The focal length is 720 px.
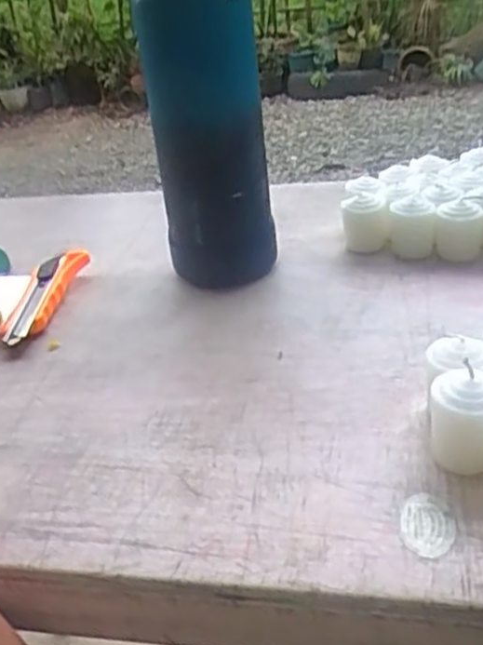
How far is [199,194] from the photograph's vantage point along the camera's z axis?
1.917 feet

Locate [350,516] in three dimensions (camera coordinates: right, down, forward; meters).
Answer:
(0.055, 0.099, 0.367)

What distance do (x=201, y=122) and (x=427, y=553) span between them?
0.360 meters

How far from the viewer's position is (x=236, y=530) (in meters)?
0.367

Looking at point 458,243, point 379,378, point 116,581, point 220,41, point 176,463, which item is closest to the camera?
point 116,581

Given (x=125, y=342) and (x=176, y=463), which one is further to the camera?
(x=125, y=342)

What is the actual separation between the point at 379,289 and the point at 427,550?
267 millimetres

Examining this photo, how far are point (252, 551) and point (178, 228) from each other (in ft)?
1.023

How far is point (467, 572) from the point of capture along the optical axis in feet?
1.090

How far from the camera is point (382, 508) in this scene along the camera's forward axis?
37.1 centimetres

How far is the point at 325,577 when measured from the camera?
338 millimetres

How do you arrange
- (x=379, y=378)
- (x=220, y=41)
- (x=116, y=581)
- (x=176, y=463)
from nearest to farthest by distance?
1. (x=116, y=581)
2. (x=176, y=463)
3. (x=379, y=378)
4. (x=220, y=41)

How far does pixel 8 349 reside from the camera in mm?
541

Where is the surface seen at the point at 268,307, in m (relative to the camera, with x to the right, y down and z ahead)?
(0.021, -0.012, 0.569)

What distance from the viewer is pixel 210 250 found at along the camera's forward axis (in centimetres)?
59.4

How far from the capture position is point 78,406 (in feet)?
1.537

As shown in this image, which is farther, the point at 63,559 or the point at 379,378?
the point at 379,378

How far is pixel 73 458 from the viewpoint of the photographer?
426mm

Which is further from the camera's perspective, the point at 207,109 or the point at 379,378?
the point at 207,109

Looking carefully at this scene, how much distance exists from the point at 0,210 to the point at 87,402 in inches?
18.19

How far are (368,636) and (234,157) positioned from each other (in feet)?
1.182

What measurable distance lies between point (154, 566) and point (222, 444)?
8.9 cm

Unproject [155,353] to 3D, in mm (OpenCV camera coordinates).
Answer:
(-63, 22, 521)
